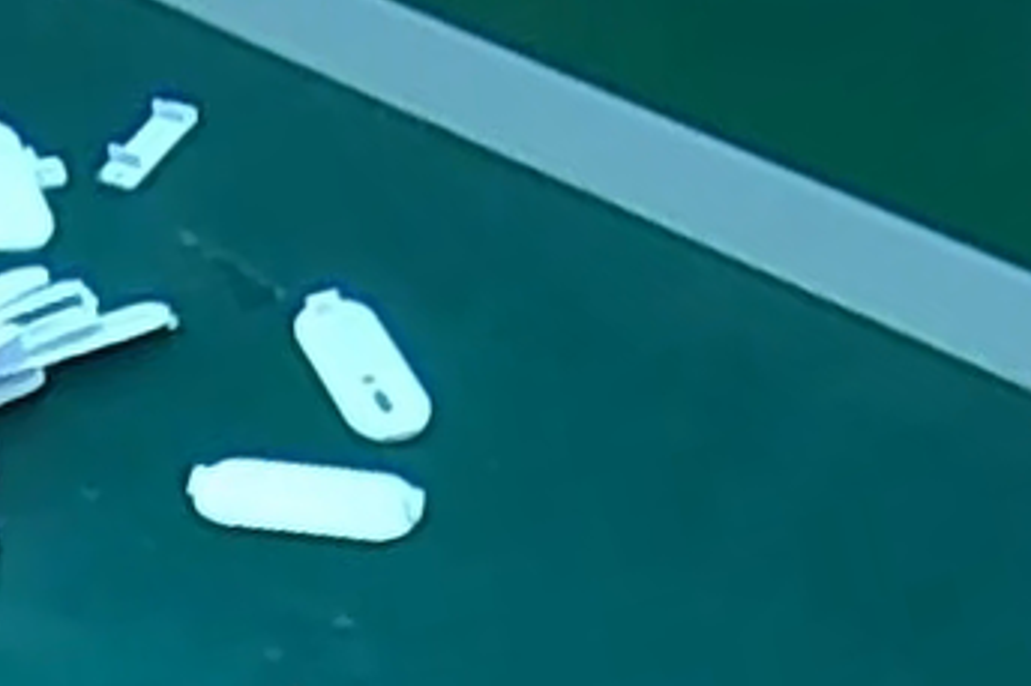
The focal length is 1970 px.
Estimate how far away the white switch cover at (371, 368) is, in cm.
46.4
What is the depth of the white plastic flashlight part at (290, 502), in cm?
43.6
